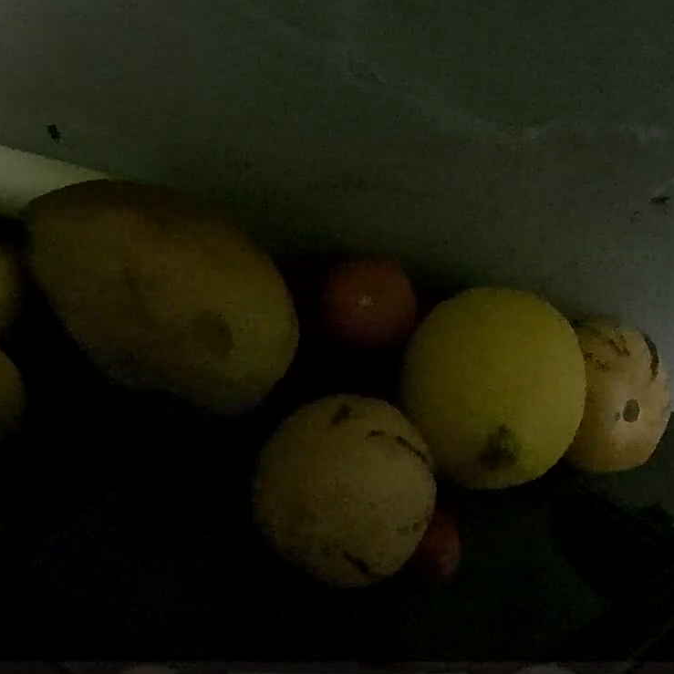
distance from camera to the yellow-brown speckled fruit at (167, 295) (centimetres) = 15.3
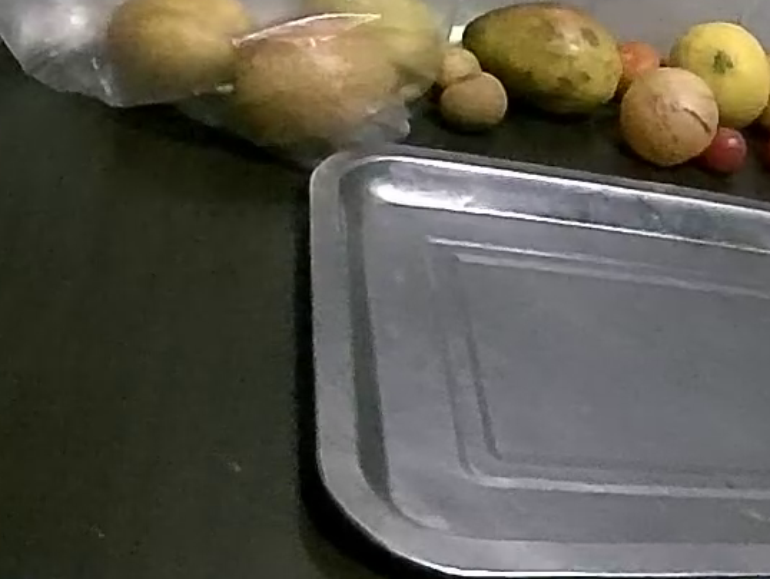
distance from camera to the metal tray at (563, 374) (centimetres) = 38.1
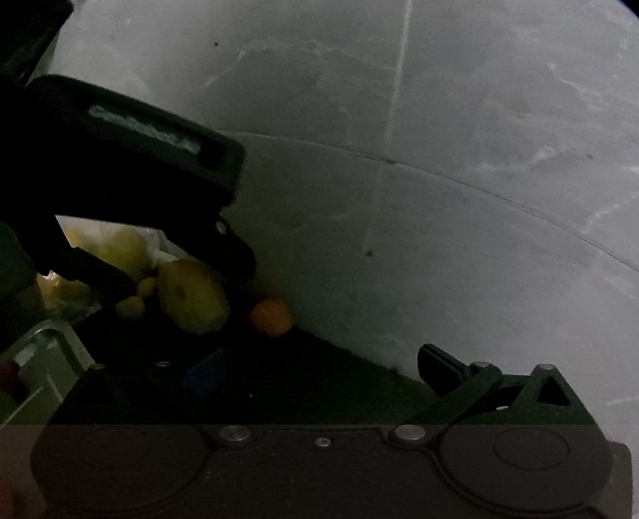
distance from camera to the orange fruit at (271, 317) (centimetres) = 20.6
